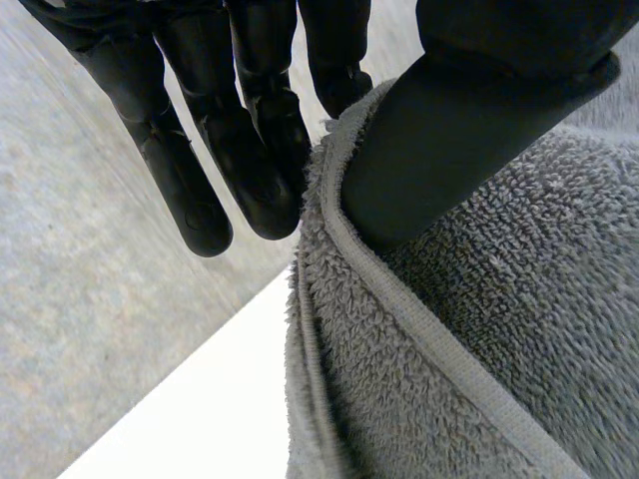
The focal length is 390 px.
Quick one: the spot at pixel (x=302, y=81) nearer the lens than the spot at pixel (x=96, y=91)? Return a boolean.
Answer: False
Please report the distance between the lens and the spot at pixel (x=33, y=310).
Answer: About 0.586 m.
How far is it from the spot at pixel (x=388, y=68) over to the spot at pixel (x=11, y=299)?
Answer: About 0.895 m.
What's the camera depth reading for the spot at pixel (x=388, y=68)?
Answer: About 0.959 m.
